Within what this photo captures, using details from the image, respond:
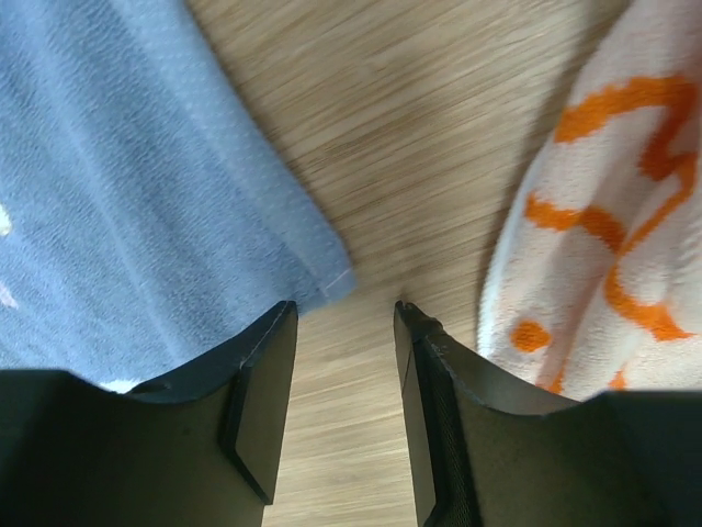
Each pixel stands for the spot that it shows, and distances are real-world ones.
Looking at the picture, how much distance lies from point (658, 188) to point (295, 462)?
0.179 meters

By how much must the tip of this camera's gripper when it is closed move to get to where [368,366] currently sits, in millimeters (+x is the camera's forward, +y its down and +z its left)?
(16, 22, -9)

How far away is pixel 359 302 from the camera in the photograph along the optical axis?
0.152 meters

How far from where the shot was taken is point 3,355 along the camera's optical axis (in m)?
0.191

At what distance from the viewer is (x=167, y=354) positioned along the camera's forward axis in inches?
6.87

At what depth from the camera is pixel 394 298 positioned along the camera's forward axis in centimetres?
14.9

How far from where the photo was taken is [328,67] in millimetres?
117

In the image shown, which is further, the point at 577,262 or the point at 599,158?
the point at 577,262

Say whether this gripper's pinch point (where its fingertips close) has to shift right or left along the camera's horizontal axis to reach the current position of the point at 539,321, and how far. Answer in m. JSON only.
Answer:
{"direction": "right", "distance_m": 0.062}

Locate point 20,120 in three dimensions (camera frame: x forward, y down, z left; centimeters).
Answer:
(13.8, -4.6, 10.8)

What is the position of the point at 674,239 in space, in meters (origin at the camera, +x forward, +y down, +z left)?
(0.090, -0.005, -0.068)

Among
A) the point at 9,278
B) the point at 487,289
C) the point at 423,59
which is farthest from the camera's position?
the point at 9,278

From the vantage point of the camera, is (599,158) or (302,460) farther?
(302,460)

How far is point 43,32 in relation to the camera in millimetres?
125

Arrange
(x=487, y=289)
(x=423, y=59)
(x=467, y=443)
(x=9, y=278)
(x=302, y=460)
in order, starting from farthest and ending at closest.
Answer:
1. (x=302, y=460)
2. (x=9, y=278)
3. (x=487, y=289)
4. (x=423, y=59)
5. (x=467, y=443)

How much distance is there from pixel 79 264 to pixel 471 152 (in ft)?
0.476

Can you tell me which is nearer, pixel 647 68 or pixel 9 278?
pixel 647 68

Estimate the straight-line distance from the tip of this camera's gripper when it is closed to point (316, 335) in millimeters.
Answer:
20

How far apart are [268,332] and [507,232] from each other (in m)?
0.073

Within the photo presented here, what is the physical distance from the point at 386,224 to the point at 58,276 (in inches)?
5.06

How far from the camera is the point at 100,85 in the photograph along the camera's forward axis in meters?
0.130

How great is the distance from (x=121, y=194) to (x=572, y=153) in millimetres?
138

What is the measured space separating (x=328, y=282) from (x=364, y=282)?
1.3 cm

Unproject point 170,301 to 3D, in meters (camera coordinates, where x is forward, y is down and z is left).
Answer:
(0.162, 0.015, 0.069)

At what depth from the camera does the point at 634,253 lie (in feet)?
0.328

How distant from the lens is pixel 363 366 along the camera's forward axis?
0.545 ft

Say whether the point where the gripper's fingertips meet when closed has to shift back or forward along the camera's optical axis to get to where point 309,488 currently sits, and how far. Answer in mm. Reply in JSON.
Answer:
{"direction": "forward", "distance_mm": 58}
